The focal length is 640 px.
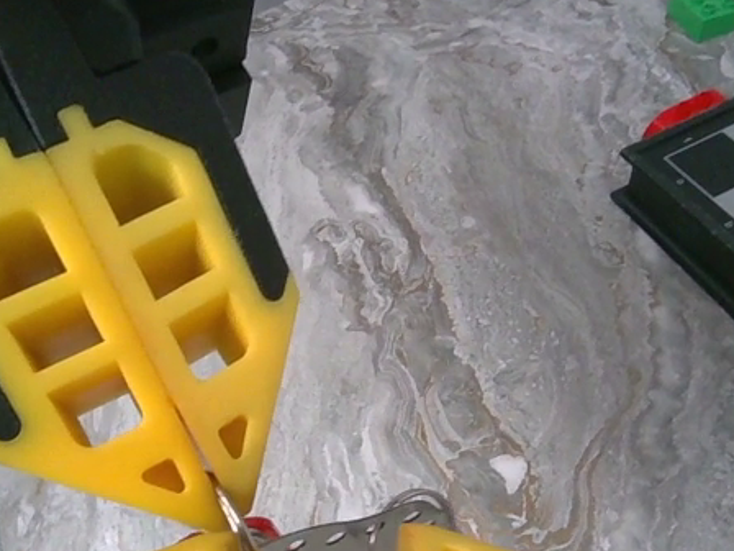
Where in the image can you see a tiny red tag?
(256, 527)

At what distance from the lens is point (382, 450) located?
14.43 inches

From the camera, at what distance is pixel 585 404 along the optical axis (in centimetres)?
36.7

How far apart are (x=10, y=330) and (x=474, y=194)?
41.4 centimetres

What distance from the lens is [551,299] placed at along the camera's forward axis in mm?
411

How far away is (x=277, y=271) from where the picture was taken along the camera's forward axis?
0.322 feet

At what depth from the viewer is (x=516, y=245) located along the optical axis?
0.440m

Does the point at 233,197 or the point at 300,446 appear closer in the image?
the point at 233,197

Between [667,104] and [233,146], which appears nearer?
[233,146]

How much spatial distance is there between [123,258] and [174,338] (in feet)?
0.044

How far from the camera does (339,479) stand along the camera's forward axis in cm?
35.9

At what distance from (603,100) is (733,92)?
0.087m

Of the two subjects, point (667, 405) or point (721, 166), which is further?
point (721, 166)

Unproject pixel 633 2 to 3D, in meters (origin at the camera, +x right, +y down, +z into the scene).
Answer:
(0.223, -0.229, 0.572)

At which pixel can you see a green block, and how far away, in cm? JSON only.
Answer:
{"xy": [703, 5], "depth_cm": 52.0}

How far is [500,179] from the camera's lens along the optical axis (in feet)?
1.563

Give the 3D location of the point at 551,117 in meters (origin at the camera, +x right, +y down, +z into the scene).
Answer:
(0.138, -0.119, 0.506)

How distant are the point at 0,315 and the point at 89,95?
0.107 feet

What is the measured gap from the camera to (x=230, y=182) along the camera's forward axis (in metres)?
0.095
